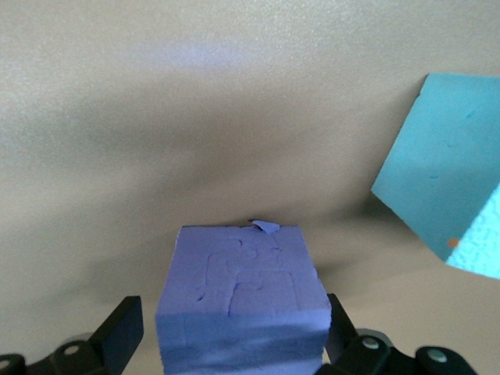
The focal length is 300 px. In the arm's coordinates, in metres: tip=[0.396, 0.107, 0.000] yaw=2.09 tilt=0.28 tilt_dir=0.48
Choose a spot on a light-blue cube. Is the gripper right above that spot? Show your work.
Light-blue cube: at (445, 195)
Where the gripper would land: (232, 291)
Gap right in the picture ≈ 0.073 m
Gap up in the picture ≈ 0.078 m
Picture right, in the arm's axes = (cos(yaw), sin(yaw)) = (cos(2.09), sin(2.09)) = (-0.496, 0.868)
Picture up, in the arm's axes = (-sin(yaw), cos(yaw)) = (-0.868, -0.496)
Move = gap right * picture right + gap up * picture up = 0.073 * (-0.496, 0.868) + 0.078 * (-0.868, -0.496) = (-0.104, 0.025) m
Target = tip + move = (0.396, 0.107) + (-0.104, 0.025) = (0.292, 0.132) m
Distance to move = sqrt((-0.104)^2 + 0.025^2) = 0.107 m
Lined up (within 0.02 m)? 0.107 >= 0.02, so no
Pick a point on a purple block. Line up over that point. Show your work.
Purple block: at (241, 293)
Where the gripper would land: (232, 291)
Gap right in the picture ≈ 0.007 m
Gap up in the picture ≈ 0.041 m
Picture right, in the arm's axes = (cos(yaw), sin(yaw)) = (cos(2.09), sin(2.09)) = (-0.496, 0.868)
Picture up, in the arm's axes = (-sin(yaw), cos(yaw)) = (-0.868, -0.496)
Move = gap right * picture right + gap up * picture up = 0.007 * (-0.496, 0.868) + 0.041 * (-0.868, -0.496) = (-0.039, -0.014) m
Target = tip + move = (0.396, 0.107) + (-0.039, -0.014) = (0.357, 0.093) m
Distance to move = sqrt((-0.039)^2 + (-0.014)^2) = 0.041 m
Lined up before the move (within 0.02 m)? 0.041 >= 0.02, so no
